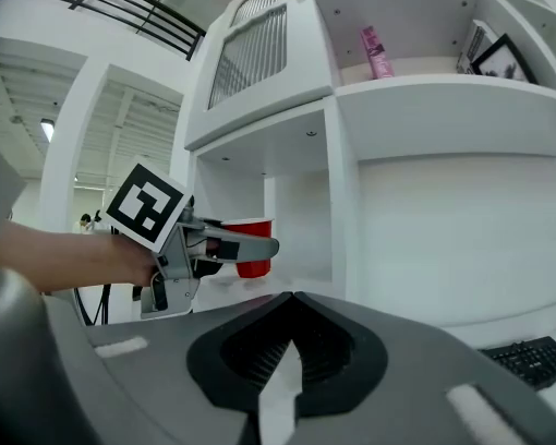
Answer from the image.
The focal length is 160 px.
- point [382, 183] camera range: 35.6 cm
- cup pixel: [254, 267]
